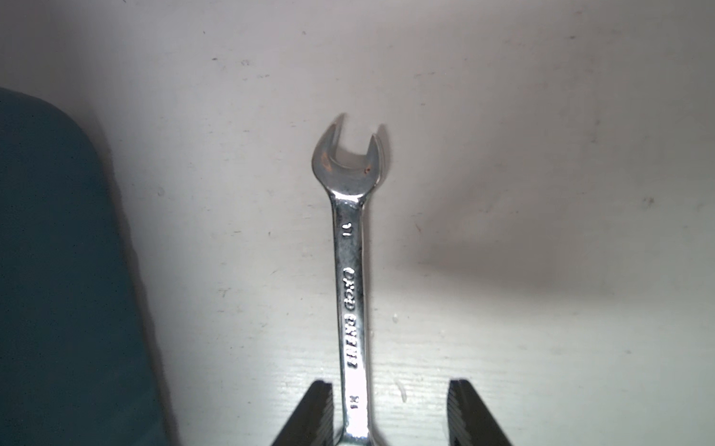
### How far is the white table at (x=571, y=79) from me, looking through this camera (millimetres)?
110 mm.

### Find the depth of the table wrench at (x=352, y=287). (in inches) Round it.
5 in.

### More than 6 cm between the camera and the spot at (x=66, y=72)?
Yep.

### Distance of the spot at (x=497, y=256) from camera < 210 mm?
Yep.

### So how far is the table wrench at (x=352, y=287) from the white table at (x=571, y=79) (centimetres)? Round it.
11 cm.

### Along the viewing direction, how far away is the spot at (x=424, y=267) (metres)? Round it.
0.13 m.

